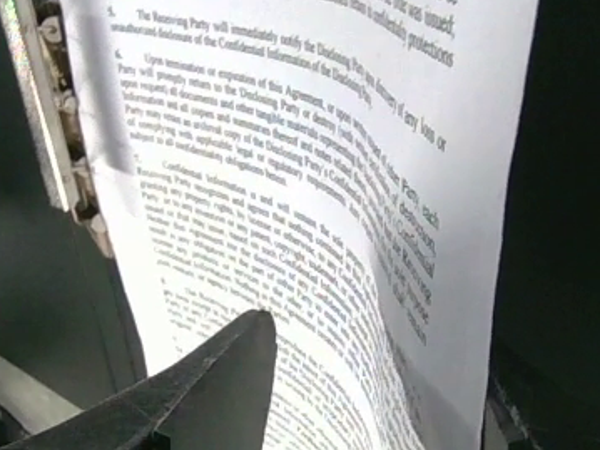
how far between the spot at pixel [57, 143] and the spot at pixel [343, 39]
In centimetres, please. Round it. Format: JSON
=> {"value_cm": 13}
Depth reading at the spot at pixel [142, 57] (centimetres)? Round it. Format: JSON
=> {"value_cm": 23}
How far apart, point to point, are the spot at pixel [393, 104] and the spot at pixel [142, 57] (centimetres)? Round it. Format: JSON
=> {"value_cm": 11}
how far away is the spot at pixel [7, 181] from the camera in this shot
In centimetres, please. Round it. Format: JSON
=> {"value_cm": 34}
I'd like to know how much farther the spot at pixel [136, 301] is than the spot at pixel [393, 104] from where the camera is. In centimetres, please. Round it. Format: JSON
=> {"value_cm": 15}
